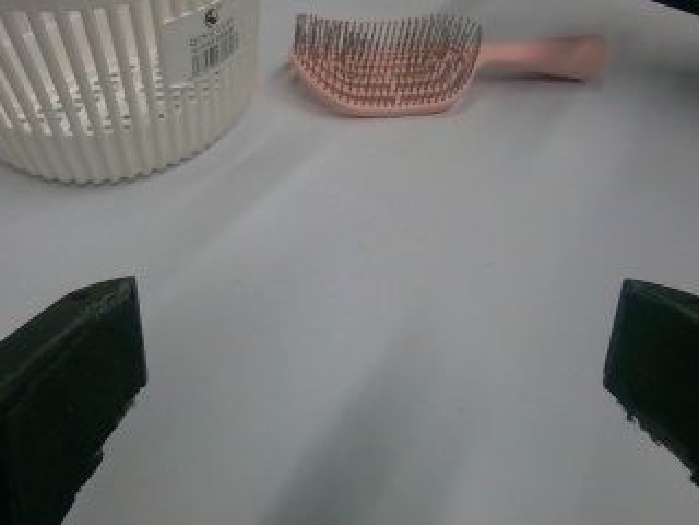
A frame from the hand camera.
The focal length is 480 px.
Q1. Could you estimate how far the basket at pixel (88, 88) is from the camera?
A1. 7.1 inches

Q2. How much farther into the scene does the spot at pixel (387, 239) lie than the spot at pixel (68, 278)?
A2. 1.5 inches

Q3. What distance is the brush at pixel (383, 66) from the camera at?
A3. 12.0 inches

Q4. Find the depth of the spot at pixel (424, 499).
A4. 6.3 inches

